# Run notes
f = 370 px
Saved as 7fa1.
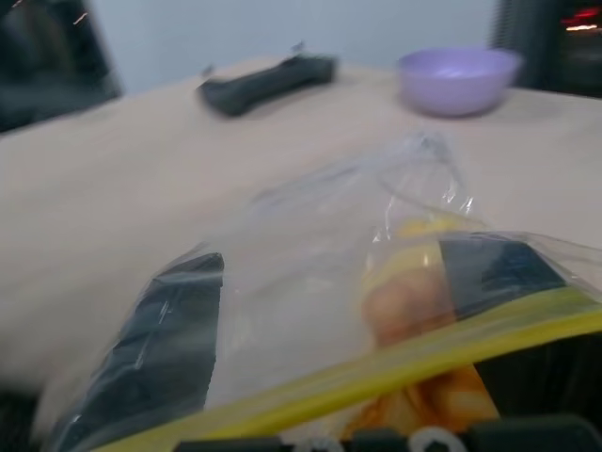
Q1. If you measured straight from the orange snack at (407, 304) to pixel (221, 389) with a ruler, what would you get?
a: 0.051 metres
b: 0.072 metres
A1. b

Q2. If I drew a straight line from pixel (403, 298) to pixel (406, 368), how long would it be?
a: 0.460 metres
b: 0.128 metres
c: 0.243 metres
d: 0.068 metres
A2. d

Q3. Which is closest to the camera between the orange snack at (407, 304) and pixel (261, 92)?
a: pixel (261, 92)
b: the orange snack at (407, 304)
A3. b

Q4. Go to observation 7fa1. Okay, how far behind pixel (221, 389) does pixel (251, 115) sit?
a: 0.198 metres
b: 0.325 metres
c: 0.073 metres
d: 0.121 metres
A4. b

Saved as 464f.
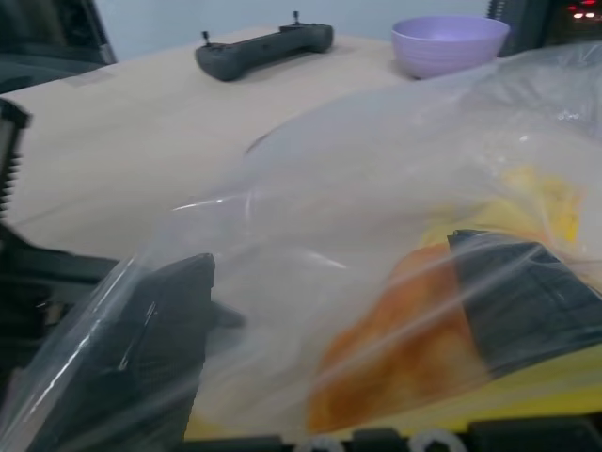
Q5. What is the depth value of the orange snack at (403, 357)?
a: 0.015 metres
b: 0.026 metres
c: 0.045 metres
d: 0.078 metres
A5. d

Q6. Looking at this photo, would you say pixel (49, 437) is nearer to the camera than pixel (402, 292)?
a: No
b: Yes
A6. b

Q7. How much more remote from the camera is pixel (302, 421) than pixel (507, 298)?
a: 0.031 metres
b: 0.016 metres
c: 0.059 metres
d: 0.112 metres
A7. a

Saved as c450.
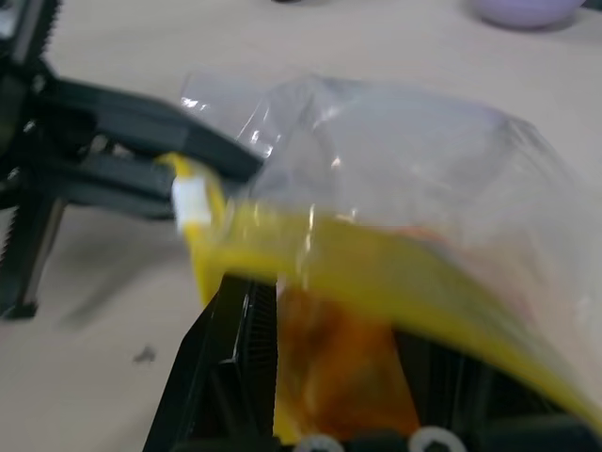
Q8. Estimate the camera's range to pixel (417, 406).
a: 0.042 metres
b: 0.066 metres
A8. b

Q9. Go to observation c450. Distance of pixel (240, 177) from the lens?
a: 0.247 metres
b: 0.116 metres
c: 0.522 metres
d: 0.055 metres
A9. b

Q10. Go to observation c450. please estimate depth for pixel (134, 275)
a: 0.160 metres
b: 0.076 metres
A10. a

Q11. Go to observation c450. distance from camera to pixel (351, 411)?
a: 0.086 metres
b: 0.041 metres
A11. a

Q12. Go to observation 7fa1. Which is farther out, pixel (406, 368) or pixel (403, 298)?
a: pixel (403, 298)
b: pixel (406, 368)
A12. a

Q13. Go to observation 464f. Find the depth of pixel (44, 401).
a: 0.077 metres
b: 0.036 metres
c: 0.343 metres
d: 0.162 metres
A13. a

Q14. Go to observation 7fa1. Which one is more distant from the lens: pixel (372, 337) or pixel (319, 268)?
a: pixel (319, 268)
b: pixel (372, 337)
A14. a

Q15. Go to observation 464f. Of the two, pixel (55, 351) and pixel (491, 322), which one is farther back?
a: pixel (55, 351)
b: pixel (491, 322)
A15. a

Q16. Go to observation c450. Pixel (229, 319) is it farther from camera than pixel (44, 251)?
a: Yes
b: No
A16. b

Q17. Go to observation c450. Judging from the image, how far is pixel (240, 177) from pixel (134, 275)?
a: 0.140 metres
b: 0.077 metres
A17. b

